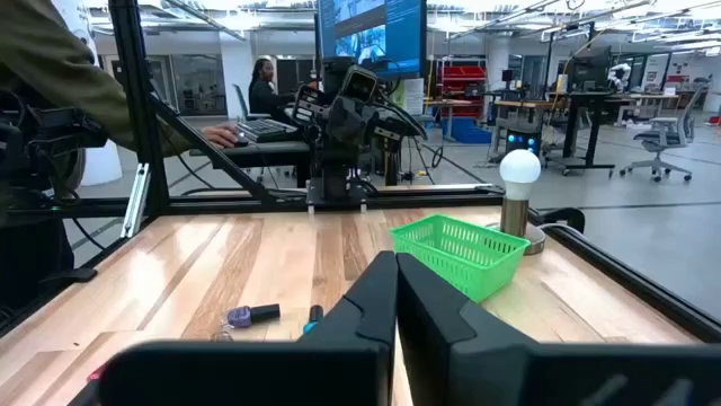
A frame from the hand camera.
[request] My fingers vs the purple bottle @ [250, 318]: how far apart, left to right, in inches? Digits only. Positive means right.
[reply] -5.1
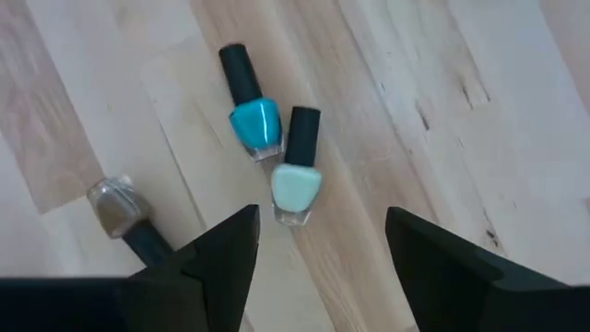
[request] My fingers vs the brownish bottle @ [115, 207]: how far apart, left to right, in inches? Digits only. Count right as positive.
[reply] -4.3
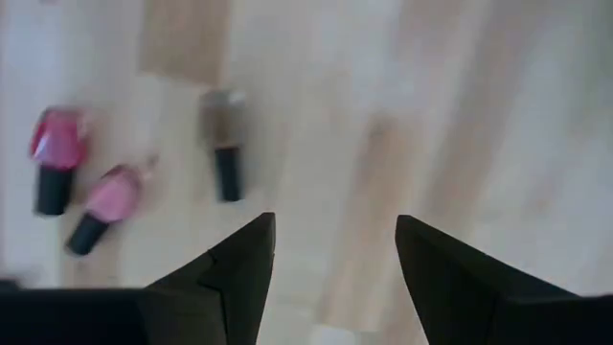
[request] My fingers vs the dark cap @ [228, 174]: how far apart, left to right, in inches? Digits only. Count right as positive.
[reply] -2.2
